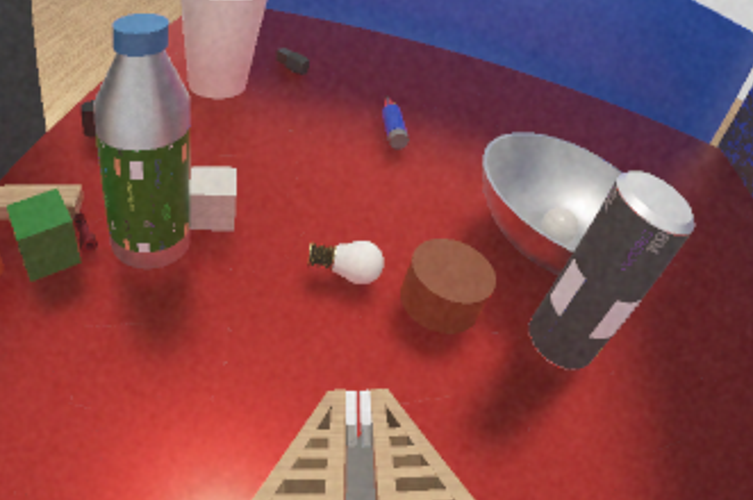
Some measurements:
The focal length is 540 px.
The gap between the jaw tips and the can at (610,269) is about 210 millimetres.
In the left-right direction, the cap at (447,285) is displaced from the claw by 58 millimetres right.
For the TCP to aim directly at the block at (212,198), the required in-plane correction is 94 millimetres left and 18 millimetres up.
The lateral offset of the bulb at (349,260) from the gripper fingertips is 3 millimetres left.
Pointing the fingers straight at the block at (44,235) calls for a shift of 189 millimetres left and 8 millimetres up.
The bolt at (87,239) is positioned to the gripper's left.
The end effector reaches the bottle at (144,146) with its fingertips after moving 112 millimetres left, 58 millimetres up and 162 millimetres forward.
